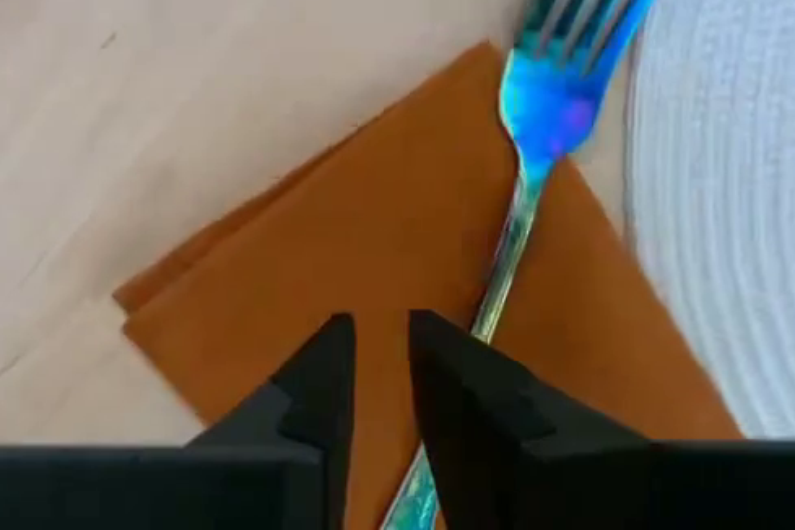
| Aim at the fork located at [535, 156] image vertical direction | up |
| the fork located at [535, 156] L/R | right |
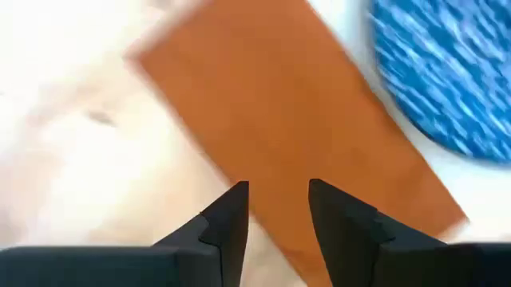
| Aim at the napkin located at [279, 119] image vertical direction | up |
